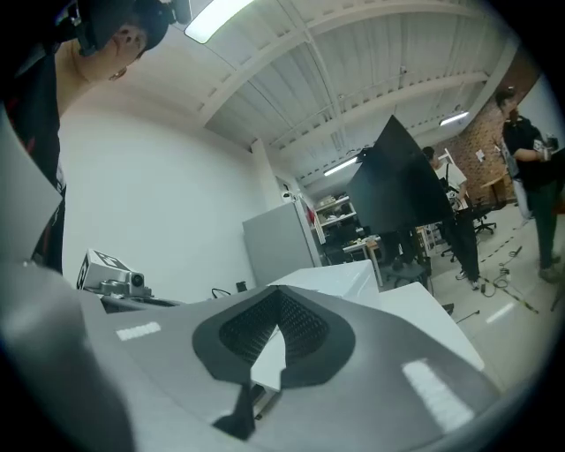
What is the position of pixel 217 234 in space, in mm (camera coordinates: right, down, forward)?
(-533, 97, 1055)

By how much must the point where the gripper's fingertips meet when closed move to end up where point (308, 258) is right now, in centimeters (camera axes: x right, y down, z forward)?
(20.8, 20.6, 84.1)

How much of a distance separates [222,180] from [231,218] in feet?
1.43

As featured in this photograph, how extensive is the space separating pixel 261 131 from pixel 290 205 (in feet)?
5.39

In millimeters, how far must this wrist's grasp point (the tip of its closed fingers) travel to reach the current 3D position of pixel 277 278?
989

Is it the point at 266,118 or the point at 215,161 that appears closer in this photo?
the point at 215,161

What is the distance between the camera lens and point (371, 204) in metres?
1.26

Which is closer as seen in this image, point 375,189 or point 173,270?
point 173,270

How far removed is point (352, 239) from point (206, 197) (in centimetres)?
295.1

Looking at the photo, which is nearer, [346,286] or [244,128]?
[346,286]

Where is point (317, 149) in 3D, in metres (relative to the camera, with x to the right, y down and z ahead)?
(0.818, -1.654, 2.735)

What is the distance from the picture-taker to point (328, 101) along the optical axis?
1557 millimetres

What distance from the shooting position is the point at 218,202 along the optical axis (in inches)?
46.36

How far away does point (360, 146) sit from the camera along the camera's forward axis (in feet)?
9.60

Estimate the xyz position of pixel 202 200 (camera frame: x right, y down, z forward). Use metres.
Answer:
(-0.673, -0.189, 1.040)

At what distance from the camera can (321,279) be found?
0.50 meters

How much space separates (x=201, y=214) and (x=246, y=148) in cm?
172.6

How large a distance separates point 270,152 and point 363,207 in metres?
1.68

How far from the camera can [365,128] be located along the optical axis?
2.25 m

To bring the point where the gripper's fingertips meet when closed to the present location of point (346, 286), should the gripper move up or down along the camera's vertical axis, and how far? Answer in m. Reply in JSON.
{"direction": "down", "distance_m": 0.138}

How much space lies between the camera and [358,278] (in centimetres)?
39.1

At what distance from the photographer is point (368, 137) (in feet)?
8.41

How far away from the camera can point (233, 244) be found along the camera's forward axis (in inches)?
45.43

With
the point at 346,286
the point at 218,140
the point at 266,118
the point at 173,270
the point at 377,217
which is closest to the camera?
the point at 346,286

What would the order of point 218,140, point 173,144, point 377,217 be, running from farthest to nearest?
1. point 218,140
2. point 377,217
3. point 173,144

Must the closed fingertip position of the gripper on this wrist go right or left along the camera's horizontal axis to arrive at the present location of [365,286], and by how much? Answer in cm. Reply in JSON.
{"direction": "right", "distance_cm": 31.2}

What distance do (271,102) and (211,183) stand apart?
1.38m
